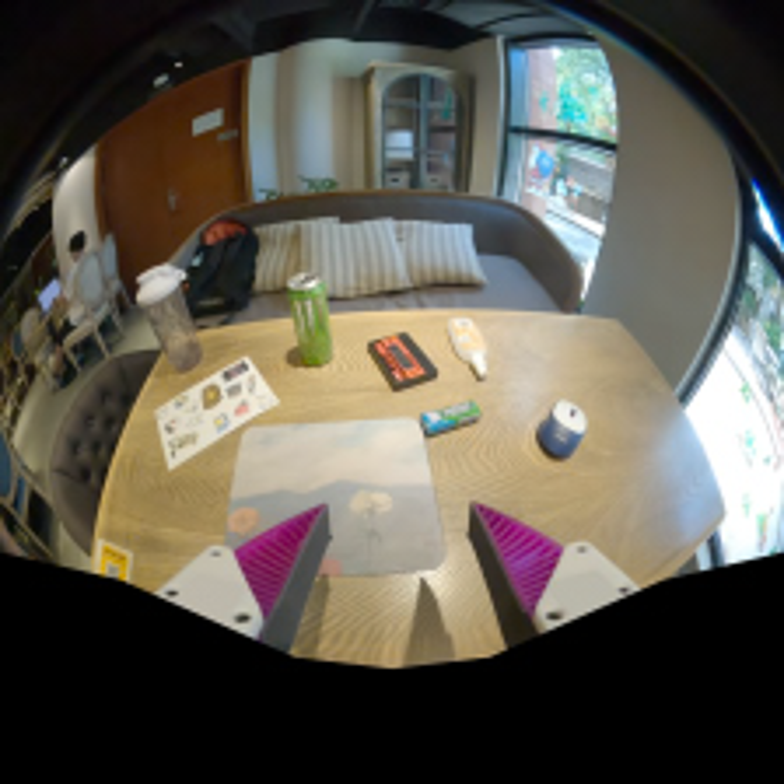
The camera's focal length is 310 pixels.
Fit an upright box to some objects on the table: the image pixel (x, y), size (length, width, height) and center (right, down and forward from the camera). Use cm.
- blue cylindrical container: [565, 425]; [6.8, 6.4, 4.7]; [24.7, 5.9, 39.5] cm
- black cassette tape: [404, 365]; [11.3, 8.1, 1.6]; [1.7, -5.2, 52.1] cm

